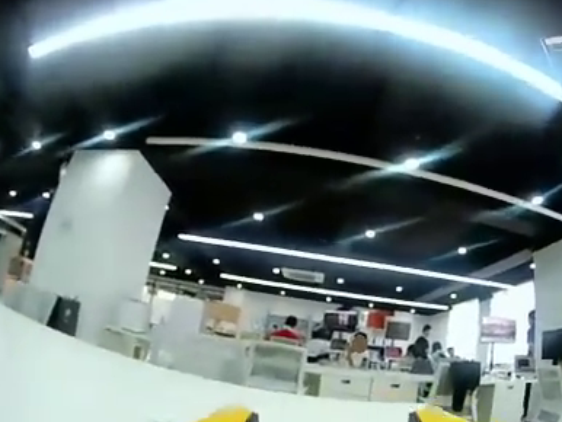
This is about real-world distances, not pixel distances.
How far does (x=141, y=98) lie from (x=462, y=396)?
4.059 m

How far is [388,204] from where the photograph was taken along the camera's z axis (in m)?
3.919

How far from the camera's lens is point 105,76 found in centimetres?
263.5

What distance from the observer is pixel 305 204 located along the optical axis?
4.366 m

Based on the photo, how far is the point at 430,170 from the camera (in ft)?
10.157

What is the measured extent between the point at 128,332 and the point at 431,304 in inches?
187.59

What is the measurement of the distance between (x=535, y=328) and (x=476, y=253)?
1.760 metres

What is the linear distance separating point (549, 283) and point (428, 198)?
2.118 meters

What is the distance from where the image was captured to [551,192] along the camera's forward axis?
101.11 inches

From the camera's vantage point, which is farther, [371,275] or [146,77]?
[371,275]

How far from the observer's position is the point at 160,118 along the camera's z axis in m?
3.217

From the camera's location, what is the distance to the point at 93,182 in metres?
2.875

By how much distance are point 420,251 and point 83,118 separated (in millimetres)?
5447

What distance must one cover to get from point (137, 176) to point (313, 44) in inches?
86.07

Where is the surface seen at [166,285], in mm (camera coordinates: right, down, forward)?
(-2150, 1298, 5323)

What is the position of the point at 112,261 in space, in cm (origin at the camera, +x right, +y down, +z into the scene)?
(-173.1, 43.0, 278.5)

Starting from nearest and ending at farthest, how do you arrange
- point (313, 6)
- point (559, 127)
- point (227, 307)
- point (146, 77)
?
point (313, 6)
point (559, 127)
point (146, 77)
point (227, 307)

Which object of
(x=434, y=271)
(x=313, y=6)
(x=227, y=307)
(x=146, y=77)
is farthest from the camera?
(x=434, y=271)

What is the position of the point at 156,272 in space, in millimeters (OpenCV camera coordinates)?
(-2383, 1073, 5425)

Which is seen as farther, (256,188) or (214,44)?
(256,188)

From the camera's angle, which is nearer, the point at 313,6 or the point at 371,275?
the point at 313,6

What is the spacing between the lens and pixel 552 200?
8.723 feet

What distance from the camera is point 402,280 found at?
492.5 centimetres
